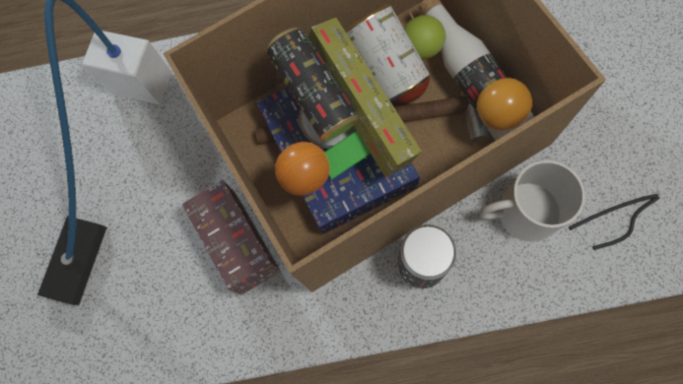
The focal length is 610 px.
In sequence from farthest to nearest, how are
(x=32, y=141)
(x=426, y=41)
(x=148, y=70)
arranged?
(x=32, y=141) > (x=148, y=70) > (x=426, y=41)

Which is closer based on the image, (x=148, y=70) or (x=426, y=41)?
(x=426, y=41)

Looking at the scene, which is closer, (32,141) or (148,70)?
(148,70)

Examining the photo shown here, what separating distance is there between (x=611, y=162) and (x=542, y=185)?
10.7 centimetres

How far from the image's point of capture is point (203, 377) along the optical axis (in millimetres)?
827

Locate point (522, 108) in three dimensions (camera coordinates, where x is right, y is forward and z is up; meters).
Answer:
(0.222, 0.748, 0.102)

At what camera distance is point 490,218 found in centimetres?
82.6

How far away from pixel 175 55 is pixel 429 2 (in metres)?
0.36

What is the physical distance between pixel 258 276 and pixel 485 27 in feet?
1.51

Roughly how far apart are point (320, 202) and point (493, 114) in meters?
0.25

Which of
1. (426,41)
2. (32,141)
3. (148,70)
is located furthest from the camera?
(32,141)

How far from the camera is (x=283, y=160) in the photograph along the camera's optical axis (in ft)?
2.35

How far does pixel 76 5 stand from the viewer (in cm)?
74.2

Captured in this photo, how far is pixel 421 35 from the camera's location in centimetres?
80.6

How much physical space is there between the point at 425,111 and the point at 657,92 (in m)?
0.34

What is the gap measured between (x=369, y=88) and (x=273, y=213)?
251 mm

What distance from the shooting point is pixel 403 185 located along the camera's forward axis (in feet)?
2.69

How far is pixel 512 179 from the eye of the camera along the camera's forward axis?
868 mm

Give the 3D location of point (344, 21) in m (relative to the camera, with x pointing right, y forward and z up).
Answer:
(0.004, 0.863, 0.243)

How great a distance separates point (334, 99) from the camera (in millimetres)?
707

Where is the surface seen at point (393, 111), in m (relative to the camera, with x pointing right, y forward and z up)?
(0.062, 0.723, 0.095)

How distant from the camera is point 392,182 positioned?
2.684 feet
